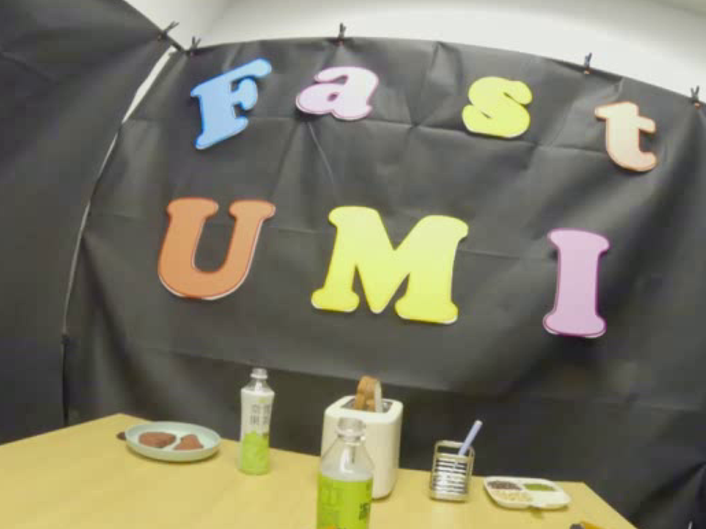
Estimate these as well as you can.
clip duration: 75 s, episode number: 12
How far from the bottle seen at (346, 494) is the small metal holder seen at (450, 472)? Reply in plain English.
From the small metal holder seen at (450, 472) to the bottle seen at (346, 494) it is 35.3 centimeters.
Which lies at the greater depth: the plate seen at (172, 440) or the white box seen at (376, 440)? Reply in plain English.
Ranking the plate seen at (172, 440) and the white box seen at (376, 440) by depth, the farther comes out as the plate.
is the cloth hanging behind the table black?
yes, it's black
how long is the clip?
75 s
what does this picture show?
a wooden-looking table with bottles, dishes and a white toaster-like appliance, in front of a dark backdrop with big colorful letters on it.
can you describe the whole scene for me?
a light wood-colored table holds a plate with brown pieces on it, two bottles with green on them, a white toaster-like appliance, a metal holder with a light blue stick in it and a small divided dish. behind it hangs a black cloth with colorful letters spelling "fast umi". a bit of white wall shows above the cloth.
